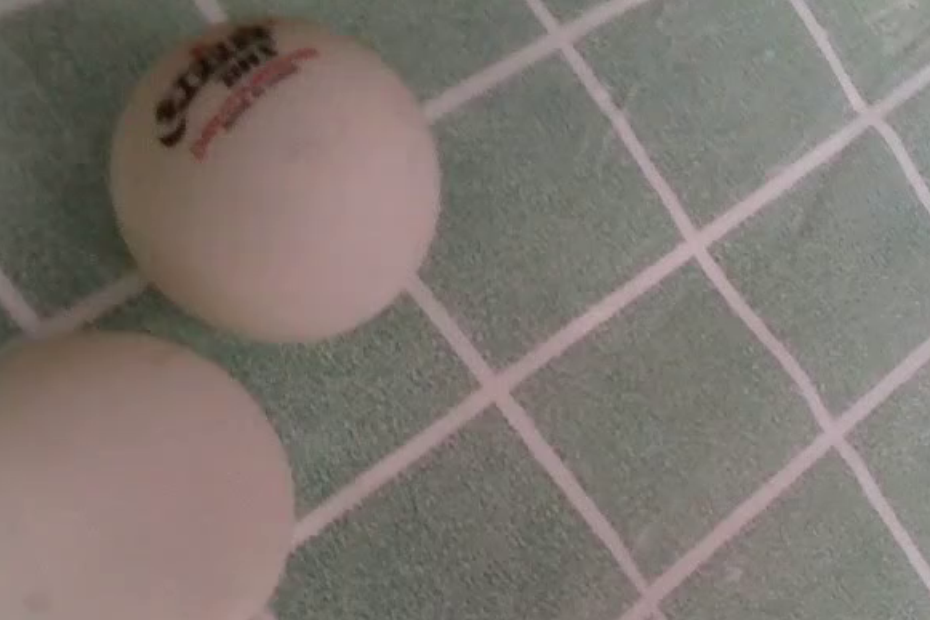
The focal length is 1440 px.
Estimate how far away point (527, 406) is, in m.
0.21
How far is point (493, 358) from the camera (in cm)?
21.1
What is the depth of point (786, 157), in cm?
24.5
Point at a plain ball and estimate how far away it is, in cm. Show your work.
Location: (272, 177)
Opposite edges: (109, 179), (439, 179)
Size in pixels = 439 - 109 = 330 px
Physical size ≈ 3.9 cm
Depth = focal length × physical size / size in pixels = 1440 × 3.9 / 330 = 17.0 cm
